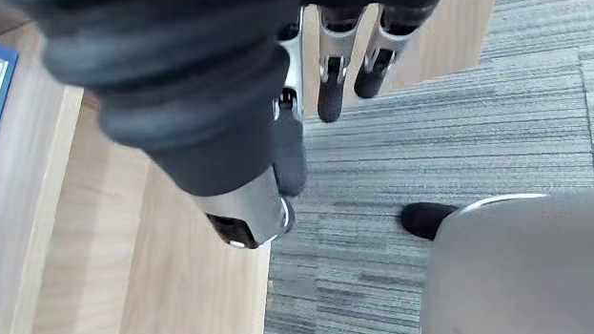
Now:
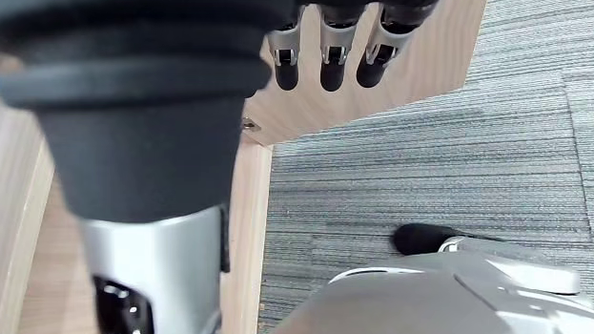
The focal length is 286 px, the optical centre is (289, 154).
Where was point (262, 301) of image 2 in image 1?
[271, 278]
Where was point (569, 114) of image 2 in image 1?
[584, 93]
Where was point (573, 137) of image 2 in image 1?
[587, 117]
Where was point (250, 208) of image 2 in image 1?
hidden
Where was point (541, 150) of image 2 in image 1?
[553, 130]
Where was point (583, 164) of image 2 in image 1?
out of view
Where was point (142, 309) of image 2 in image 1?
moved
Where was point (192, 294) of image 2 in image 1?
moved
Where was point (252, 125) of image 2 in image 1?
hidden
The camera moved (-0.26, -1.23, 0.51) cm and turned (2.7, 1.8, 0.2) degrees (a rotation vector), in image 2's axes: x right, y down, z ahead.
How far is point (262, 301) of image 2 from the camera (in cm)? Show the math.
Match in image 1: (271, 278)
Lens distortion: small
Corrected for the turn = (271, 278) rotated by (-2.7, -1.8, -0.2) degrees = (262, 295)
Shift in y = 295 − 301 = -6 px, too small to triangulate
Estimated depth ≈ 62.8 cm
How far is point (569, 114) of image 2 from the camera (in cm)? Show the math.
Match in image 1: (584, 93)
Lens distortion: too large to triangulate
Estimated depth ≈ 51.0 cm
